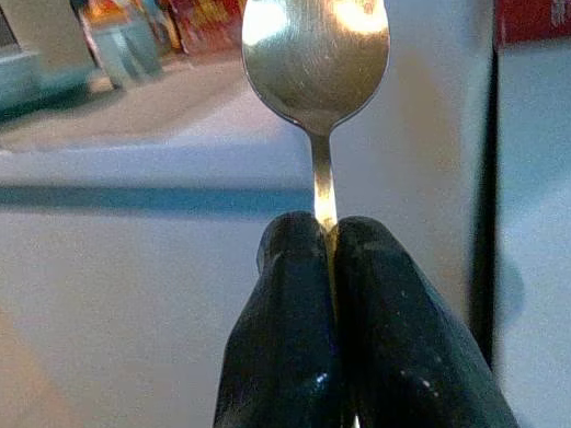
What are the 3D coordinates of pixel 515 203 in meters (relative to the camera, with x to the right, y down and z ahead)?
(0.132, -0.006, 0.250)

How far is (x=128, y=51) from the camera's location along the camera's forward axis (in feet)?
1.877

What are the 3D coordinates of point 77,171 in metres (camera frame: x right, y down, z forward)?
(-0.167, -0.034, 0.357)

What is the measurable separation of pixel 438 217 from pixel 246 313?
0.187m

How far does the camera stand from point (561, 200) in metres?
0.245

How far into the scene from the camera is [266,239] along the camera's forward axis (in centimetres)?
9.2

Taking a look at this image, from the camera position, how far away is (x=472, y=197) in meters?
0.227

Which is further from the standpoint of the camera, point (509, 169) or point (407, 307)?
point (509, 169)

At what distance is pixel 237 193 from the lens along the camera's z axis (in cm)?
30.1

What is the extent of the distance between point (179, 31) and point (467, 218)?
571mm

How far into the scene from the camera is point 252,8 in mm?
116

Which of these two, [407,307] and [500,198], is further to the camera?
[500,198]

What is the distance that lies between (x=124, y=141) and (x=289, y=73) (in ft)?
0.758

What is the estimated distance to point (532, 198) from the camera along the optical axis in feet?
0.825

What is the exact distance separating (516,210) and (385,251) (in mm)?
202

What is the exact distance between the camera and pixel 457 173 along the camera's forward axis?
8.54 inches

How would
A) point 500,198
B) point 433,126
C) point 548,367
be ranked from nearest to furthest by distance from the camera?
1. point 548,367
2. point 433,126
3. point 500,198
